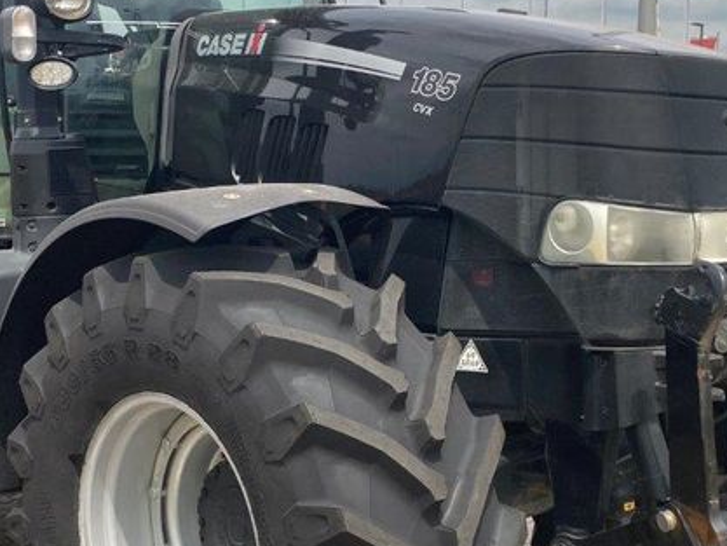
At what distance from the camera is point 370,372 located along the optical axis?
287cm

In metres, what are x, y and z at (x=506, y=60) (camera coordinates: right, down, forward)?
(0.36, -0.53, 3.47)

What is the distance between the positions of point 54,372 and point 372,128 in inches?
40.7

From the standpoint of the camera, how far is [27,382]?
3466mm

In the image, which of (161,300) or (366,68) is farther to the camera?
(366,68)

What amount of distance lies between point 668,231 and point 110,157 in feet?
5.86

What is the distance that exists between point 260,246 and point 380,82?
23.5 inches

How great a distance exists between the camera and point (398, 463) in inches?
110

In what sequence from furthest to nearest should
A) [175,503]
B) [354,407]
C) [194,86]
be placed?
[194,86] → [175,503] → [354,407]

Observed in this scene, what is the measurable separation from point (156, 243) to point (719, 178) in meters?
1.48

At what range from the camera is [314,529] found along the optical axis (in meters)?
2.78

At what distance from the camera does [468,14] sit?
12.3ft

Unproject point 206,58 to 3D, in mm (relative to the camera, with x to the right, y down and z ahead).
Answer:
(-469, -640, 4084)

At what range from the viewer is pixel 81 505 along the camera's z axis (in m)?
3.37

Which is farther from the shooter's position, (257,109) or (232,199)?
(257,109)

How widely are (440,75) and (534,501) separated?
113cm

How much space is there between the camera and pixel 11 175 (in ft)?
13.7

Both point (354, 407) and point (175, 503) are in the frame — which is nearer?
point (354, 407)

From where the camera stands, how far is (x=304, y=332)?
2924 millimetres

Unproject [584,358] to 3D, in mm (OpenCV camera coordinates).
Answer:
(549, 212, 3454)

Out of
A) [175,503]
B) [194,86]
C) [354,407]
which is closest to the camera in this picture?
[354,407]

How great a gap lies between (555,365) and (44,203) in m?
1.62

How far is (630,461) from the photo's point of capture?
3.50 meters
